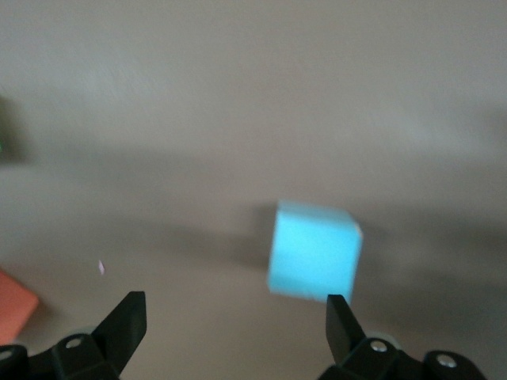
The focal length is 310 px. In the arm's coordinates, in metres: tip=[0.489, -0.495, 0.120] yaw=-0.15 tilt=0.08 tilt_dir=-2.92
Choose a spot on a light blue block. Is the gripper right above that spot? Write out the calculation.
Light blue block: at (314, 252)
Spot straight below the gripper: (254, 243)
Offset right in the picture: about 0.049 m
Offset up in the picture: about 0.011 m (measured parallel to the ground, though from here the point appears below the landing spot)
Picture right, in the arm's axes = (cos(yaw), sin(yaw)) = (cos(-0.15), sin(-0.15)) = (0.989, -0.149)
Picture up, in the arm's axes = (-sin(yaw), cos(yaw)) = (0.149, 0.989)
Move = offset right * picture right + offset up * picture up = 0.049 * (0.989, -0.149) + 0.011 * (0.149, 0.989) = (0.050, 0.004) m
Goal = tip + move = (0.489, -0.495) + (0.050, 0.004) = (0.539, -0.491) m
Distance to move = sqrt(0.050^2 + 0.004^2) = 0.050 m
Lined up (within 0.02 m)? 0.050 >= 0.02, so no
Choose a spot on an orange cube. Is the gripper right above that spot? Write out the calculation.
Orange cube: at (12, 305)
Spot straight below the gripper: (254, 243)
Offset right in the picture: about -0.237 m
Offset up in the picture: about -0.057 m
Picture right, in the arm's axes = (cos(yaw), sin(yaw)) = (cos(-0.15), sin(-0.15)) = (0.989, -0.149)
Picture up, in the arm's axes = (-sin(yaw), cos(yaw)) = (0.149, 0.989)
Move = offset right * picture right + offset up * picture up = -0.237 * (0.989, -0.149) + (-0.057) * (0.149, 0.989) = (-0.243, -0.021) m
Goal = tip + move = (0.489, -0.495) + (-0.243, -0.021) = (0.246, -0.516) m
Distance to move = sqrt((-0.243)^2 + (-0.021)^2) = 0.244 m
Lined up (within 0.02 m)? 0.244 >= 0.02, so no
